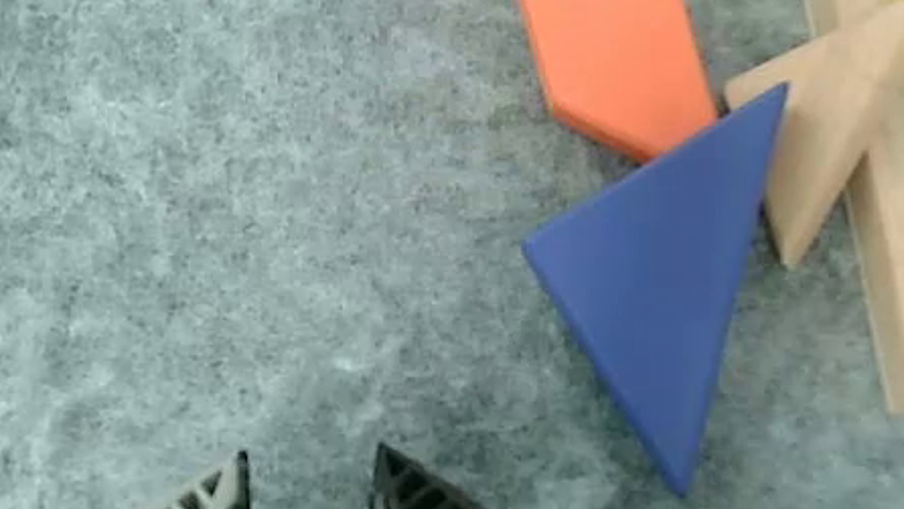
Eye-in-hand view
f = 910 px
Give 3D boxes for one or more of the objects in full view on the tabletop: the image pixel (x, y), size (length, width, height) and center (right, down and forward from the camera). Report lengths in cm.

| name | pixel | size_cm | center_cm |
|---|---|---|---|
| blue triangle block | [645, 274] | [6.0, 3.2, 1.8] | [2.8, 0.4, 15.2] |

